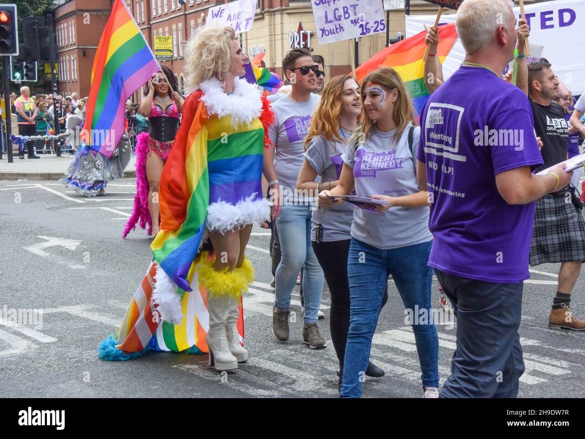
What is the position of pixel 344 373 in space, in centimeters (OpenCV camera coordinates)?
(26, 78, 402)

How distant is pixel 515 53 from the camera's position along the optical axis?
191 inches

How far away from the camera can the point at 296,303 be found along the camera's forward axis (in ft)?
22.6

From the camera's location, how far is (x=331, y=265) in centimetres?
462

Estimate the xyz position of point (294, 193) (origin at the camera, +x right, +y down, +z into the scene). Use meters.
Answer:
(0.01, -0.19, 5.66)

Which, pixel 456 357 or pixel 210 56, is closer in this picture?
pixel 456 357

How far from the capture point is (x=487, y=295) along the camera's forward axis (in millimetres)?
3073

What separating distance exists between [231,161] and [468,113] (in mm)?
2216

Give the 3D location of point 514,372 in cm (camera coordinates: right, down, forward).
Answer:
(91, 62, 324)

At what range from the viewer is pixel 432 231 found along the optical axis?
10.9 ft

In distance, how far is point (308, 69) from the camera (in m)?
5.78

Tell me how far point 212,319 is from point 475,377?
2.35 m

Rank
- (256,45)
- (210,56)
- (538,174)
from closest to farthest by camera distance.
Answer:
(538,174) < (210,56) < (256,45)

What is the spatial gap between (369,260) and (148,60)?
3.06 m

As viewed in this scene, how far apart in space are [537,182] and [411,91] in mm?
5163

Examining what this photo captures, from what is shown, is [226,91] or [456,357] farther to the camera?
[226,91]

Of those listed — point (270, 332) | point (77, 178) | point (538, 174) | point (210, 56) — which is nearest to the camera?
point (538, 174)

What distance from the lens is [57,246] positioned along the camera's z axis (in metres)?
9.58

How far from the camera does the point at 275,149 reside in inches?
231

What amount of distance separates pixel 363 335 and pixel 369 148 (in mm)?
984

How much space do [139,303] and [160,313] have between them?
26cm

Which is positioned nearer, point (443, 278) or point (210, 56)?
point (443, 278)

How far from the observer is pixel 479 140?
9.83ft
